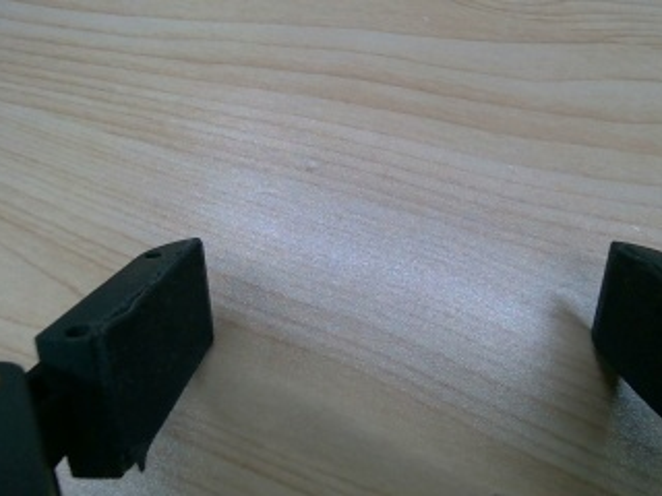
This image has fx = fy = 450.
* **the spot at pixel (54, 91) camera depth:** 14 cm.
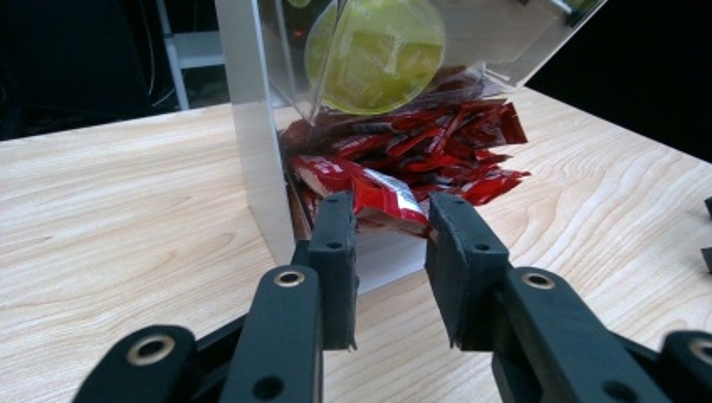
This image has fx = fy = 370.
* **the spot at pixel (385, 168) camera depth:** 18 cm.
